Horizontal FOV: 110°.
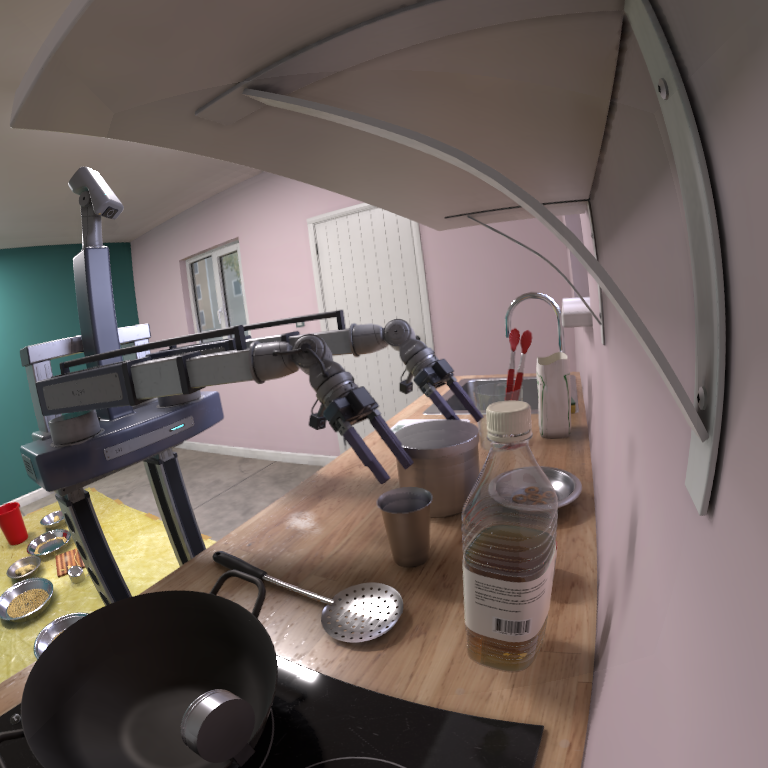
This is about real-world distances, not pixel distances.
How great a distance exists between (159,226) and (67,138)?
236.8 centimetres

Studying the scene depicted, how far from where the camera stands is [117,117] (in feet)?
0.42

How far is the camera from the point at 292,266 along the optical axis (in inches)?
120.94

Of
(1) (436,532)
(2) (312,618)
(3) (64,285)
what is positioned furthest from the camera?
(3) (64,285)

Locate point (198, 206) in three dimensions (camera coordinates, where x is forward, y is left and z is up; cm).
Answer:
(339.9, 183.7, 175.8)

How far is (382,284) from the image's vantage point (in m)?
2.78

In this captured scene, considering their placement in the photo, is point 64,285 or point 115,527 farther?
point 64,285

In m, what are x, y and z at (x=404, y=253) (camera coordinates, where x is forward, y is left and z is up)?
(2.656, -0.141, 0.900)

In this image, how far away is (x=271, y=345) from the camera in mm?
667

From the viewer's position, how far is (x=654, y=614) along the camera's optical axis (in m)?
0.14

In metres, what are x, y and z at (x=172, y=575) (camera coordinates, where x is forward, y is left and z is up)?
(0.539, 0.346, -0.313)

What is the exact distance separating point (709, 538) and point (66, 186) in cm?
347.5

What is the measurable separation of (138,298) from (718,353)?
17.043 ft

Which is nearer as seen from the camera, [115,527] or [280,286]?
[115,527]

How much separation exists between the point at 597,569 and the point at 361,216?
2.74 metres

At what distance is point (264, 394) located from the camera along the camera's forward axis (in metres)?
3.51

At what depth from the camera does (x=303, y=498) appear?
2.624ft

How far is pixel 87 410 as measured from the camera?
0.69m

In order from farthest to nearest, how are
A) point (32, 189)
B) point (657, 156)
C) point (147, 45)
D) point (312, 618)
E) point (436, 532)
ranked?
1. point (32, 189)
2. point (436, 532)
3. point (312, 618)
4. point (657, 156)
5. point (147, 45)

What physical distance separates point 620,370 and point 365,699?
16.03 inches

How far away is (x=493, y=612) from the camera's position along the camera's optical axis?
310 millimetres

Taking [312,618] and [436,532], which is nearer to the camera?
[312,618]

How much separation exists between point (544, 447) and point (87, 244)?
129.0 centimetres
